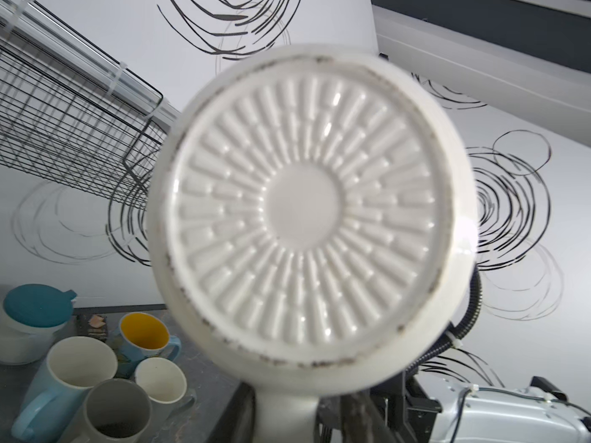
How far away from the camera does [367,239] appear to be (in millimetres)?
68

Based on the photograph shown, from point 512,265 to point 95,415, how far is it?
838 millimetres

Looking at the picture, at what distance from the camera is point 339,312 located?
2.57 inches

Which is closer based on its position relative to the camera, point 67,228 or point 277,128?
point 277,128

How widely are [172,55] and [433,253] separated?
1.777 ft

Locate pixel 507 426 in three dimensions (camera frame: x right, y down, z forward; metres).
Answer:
(0.211, 0.191, 0.277)

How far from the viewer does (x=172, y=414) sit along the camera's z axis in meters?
0.523

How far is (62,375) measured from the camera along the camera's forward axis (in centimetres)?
36.5

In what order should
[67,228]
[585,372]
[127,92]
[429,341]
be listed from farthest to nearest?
1. [585,372]
2. [67,228]
3. [127,92]
4. [429,341]

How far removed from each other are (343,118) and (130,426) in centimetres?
46.5

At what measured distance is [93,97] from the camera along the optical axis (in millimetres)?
411

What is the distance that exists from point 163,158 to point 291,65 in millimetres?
39

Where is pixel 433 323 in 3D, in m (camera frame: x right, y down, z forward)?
(0.031, 0.021, 0.063)

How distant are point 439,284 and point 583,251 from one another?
2.707ft

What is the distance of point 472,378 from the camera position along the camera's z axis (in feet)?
2.161

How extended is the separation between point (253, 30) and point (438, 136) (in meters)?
0.598

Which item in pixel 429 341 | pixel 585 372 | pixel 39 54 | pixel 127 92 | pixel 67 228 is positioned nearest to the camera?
pixel 429 341

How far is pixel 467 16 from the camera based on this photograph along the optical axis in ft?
6.452

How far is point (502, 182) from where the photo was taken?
70.7 centimetres

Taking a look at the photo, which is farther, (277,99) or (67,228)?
(67,228)

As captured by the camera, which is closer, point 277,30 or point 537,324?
point 277,30

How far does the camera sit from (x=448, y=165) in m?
0.064

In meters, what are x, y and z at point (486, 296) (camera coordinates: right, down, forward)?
(0.463, 0.170, 0.674)
